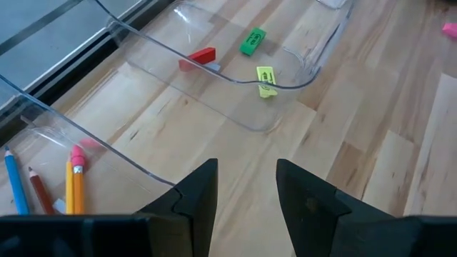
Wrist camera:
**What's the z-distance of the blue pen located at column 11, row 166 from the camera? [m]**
0.237

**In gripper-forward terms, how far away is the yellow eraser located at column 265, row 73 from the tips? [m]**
0.226

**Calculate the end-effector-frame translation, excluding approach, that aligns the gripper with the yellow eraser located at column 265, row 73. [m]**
0.038 to the right; 0.020 up

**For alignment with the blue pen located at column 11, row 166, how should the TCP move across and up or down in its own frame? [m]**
0.236 to the left; 0.061 down

